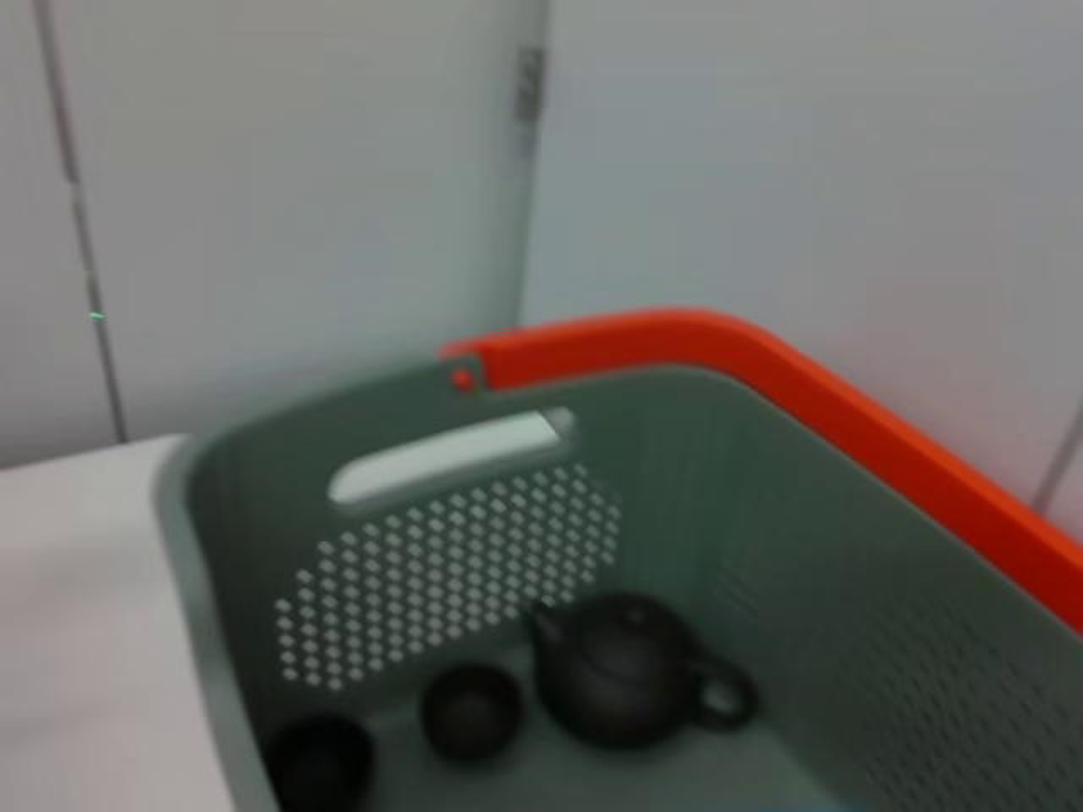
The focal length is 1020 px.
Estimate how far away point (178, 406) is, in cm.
67.8
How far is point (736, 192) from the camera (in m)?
0.500
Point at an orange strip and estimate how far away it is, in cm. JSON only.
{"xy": [984, 515], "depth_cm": 35.7}
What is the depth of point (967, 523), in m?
0.363
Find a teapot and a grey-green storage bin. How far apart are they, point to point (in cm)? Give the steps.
Teapot: at (621, 672), depth ≈ 46.1 cm
Grey-green storage bin: at (897, 604), depth ≈ 39.2 cm
Difference in the image plane ≈ 10.9 cm
Depth difference = 46.1 - 39.2 = 6.9 cm
Distance = √(difference in the image plane² + depth difference²) = √(10.9² + 6.9²) = 12.9 cm
